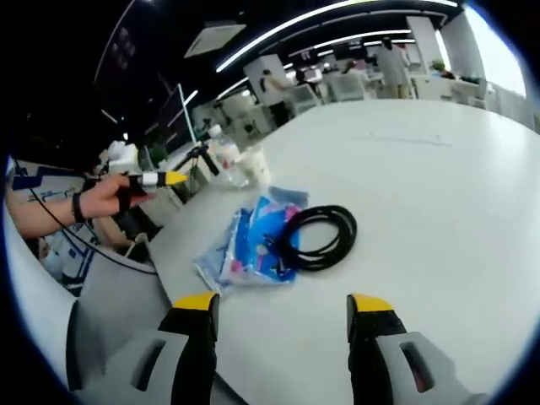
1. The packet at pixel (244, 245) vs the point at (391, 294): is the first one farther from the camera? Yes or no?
yes
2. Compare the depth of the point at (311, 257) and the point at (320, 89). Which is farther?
the point at (320, 89)
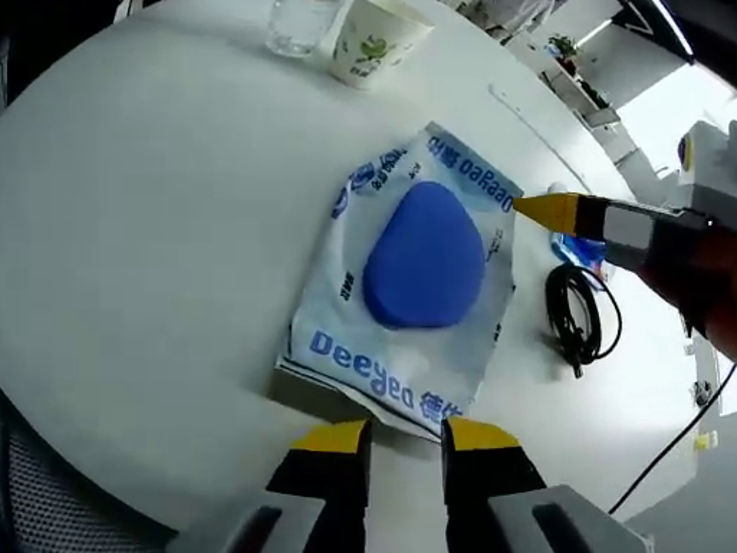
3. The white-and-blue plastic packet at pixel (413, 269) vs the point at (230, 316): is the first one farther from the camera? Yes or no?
yes
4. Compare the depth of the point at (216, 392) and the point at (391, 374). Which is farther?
the point at (391, 374)
